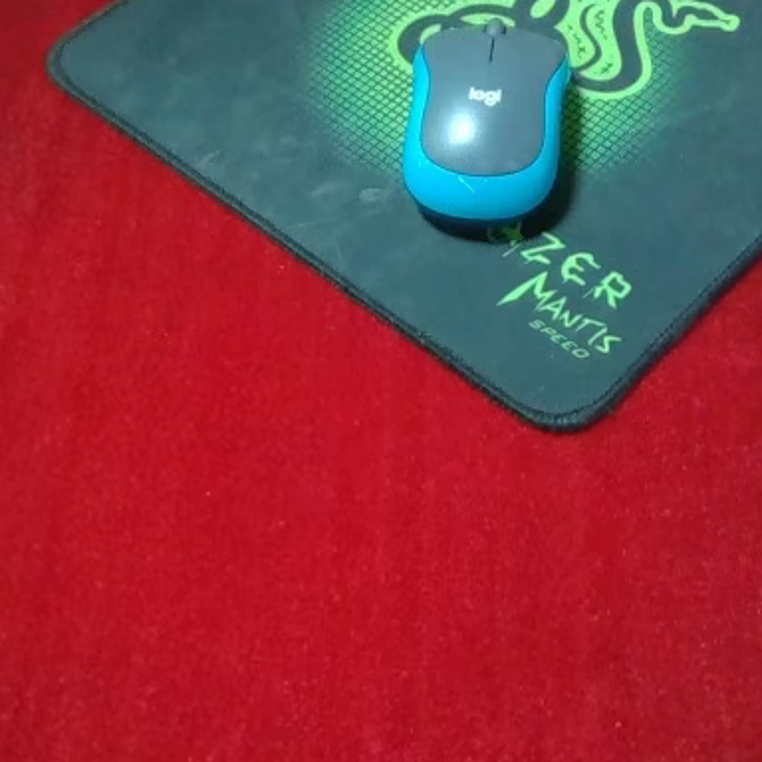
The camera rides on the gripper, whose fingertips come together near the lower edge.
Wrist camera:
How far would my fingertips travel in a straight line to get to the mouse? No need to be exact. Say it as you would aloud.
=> three hundred thirty-four millimetres
